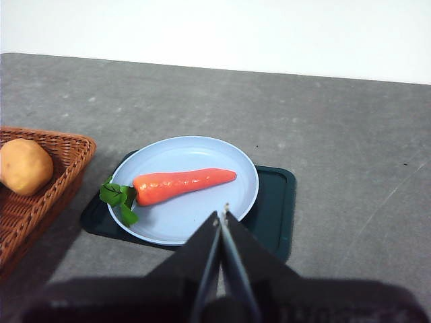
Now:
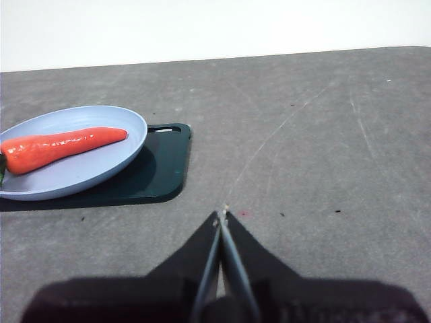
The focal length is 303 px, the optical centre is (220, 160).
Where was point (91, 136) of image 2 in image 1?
[207, 178]
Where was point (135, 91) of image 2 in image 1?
[238, 110]
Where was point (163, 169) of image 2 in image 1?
[271, 229]
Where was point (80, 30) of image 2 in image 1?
[191, 32]
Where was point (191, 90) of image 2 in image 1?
[294, 120]
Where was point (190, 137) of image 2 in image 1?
[294, 189]
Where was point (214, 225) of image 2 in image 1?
on the gripper
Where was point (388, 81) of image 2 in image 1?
out of view
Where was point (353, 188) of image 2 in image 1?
out of view
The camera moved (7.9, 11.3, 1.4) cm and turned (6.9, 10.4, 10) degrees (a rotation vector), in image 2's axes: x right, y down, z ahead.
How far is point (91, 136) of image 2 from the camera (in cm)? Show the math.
In image 1: (207, 178)
Lens distortion: small
Corrected for the turn = (207, 178) rotated by (-6.9, -10.4, -10) degrees = (157, 223)
Parallax in y = 223 - 136 = 87 px
Pixels from centre = 223 - 160 = 63 px
Depth = (focal length * move down - pixels from centre * move ahead) / parallax = (303 * 11.3 - 63 * 1.4) / 87 = (3423.9 - 88.2) / 87 = 3335.7 / 87 = 38.3 cm
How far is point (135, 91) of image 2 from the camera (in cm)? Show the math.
In image 1: (238, 110)
Lens distortion: small
Corrected for the turn = (238, 110) rotated by (-6.9, -10.4, -10) degrees = (177, 149)
Parallax in y = 149 - 91 = 58 px
Pixels from centre = 149 - 160 = -11 px
Depth = (focal length * move down - pixels from centre * move ahead) / parallax = (303 * 11.3 - (-11) * 1.4) / 58 = (3423.9 - (-15.4)) / 58 = 3439.3 / 58 = 59.3 cm
